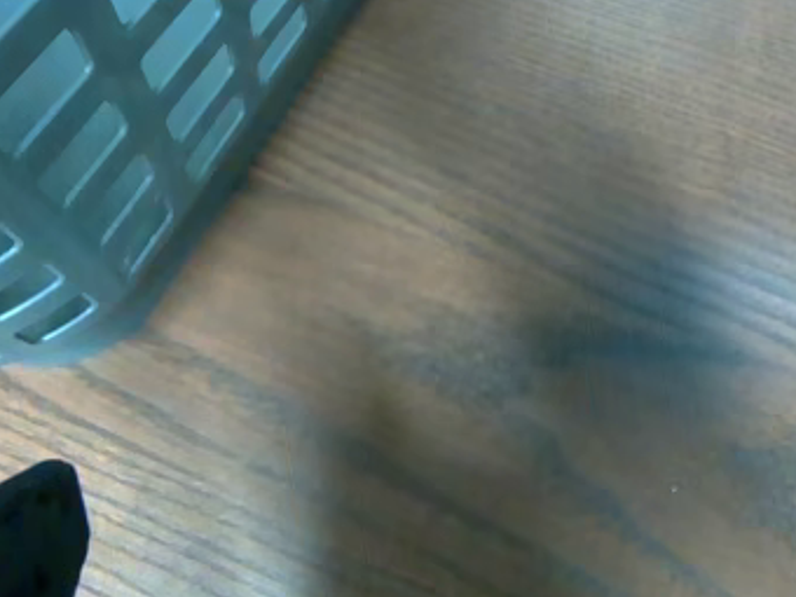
Compute the up-down displacement of the grey basket seen at (26, 36) from the gripper's pointing axis in the gripper's own frame.
4.8 cm up

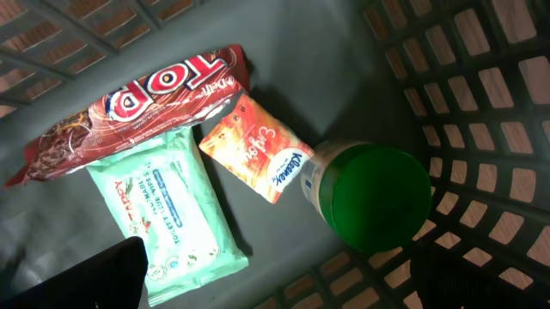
Compute the up-down displacement of the red snack bag seen at (176, 97) from the gripper's pointing axis in the gripper's own frame.
2.2 cm up

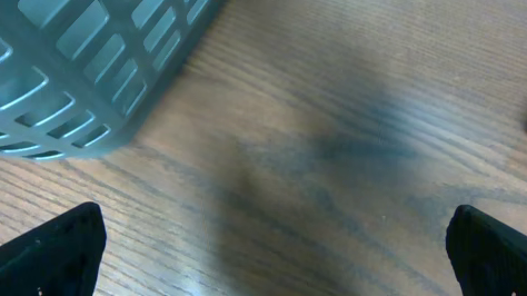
Compute the up-down displacement of the grey basket seen at (38, 91) from the gripper's pointing axis in the gripper's own frame.
1.7 cm up

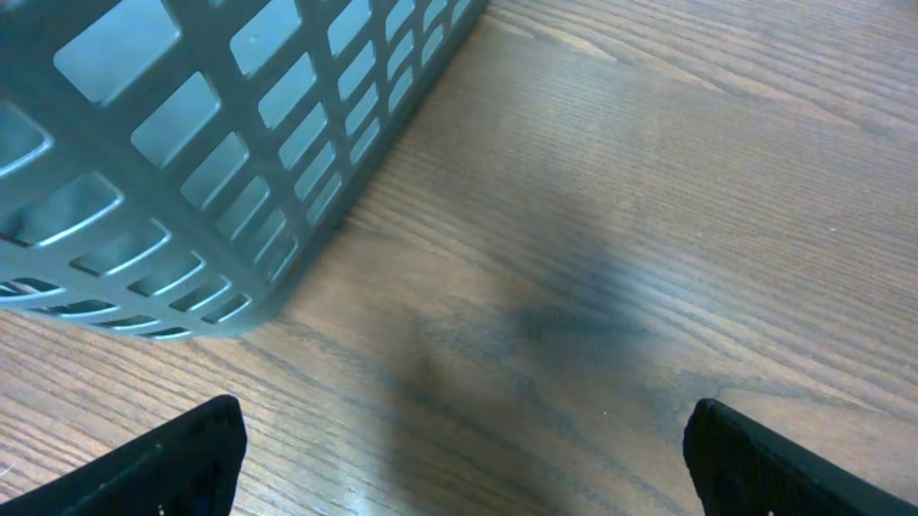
Compute the up-down displacement of the grey basket seen at (224, 185) from the gripper's pointing axis in the gripper's own frame.
3.2 cm up

